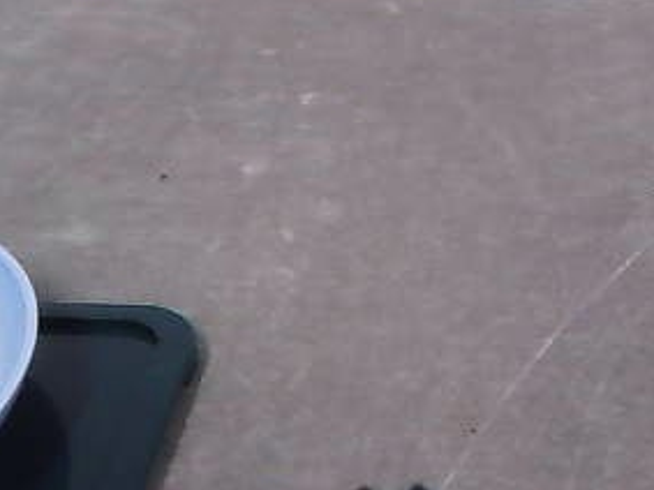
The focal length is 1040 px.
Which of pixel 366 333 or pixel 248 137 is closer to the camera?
pixel 366 333

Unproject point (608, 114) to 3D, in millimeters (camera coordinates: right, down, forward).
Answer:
(143, -66, 523)

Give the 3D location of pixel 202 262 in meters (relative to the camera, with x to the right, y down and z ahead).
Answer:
(-0.049, 0.007, 0.413)

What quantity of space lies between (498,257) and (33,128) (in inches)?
9.65

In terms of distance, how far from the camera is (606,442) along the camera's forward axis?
318 mm

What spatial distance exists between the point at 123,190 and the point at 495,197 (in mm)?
163

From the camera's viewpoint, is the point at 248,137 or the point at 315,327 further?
the point at 248,137

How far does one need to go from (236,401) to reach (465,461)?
78 millimetres

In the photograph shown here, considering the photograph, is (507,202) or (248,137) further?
(248,137)

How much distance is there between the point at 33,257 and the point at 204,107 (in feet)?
0.50

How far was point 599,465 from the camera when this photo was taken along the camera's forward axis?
1.013ft

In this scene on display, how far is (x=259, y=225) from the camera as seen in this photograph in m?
0.44

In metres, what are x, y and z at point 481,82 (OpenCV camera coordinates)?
(0.084, -0.088, 0.562)

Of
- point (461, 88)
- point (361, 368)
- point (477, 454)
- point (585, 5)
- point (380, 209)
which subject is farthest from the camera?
point (585, 5)

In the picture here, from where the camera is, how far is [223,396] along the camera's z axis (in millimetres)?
342

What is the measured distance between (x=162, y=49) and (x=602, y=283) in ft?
1.05

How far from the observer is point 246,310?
0.38 meters

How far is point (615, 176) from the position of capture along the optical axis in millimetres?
466

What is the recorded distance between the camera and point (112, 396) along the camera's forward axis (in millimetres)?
337

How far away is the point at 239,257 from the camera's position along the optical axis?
41.5 cm

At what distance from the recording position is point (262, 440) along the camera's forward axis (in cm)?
32.4

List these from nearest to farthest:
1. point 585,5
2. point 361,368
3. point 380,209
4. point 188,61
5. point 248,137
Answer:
point 361,368, point 380,209, point 248,137, point 188,61, point 585,5

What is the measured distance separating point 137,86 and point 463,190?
20.2 cm
